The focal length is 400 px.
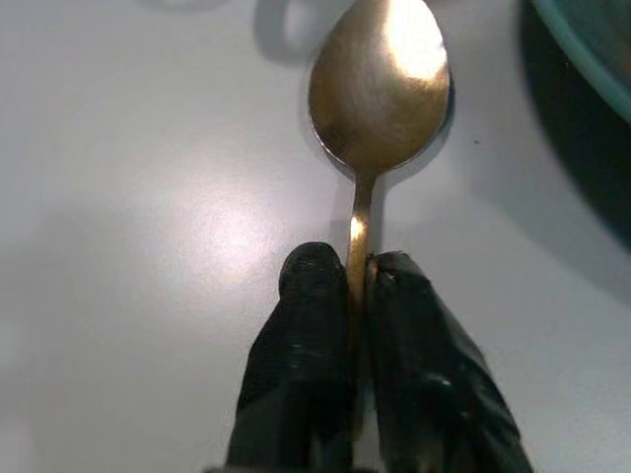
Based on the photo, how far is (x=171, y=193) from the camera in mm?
111

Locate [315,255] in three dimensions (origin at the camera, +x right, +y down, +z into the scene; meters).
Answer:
(-0.001, 0.005, 0.094)

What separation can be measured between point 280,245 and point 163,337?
3.9 centimetres

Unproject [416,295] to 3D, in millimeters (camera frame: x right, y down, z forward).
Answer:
(18, 11, 73)

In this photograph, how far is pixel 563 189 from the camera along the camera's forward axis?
0.101 meters

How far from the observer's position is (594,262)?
9.9 centimetres

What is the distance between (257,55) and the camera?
0.117 m

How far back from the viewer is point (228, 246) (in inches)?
4.23

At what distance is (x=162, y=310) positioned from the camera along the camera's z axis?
0.346 feet

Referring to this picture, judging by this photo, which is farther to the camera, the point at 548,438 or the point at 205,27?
the point at 205,27

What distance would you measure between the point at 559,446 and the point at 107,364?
11.3 cm

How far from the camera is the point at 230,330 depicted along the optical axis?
0.337ft

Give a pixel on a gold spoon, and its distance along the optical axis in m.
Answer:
(380, 83), 0.102 m

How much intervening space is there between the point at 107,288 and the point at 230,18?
0.086 m

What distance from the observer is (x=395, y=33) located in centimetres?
9.9

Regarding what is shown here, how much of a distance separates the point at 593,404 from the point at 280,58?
12.0cm
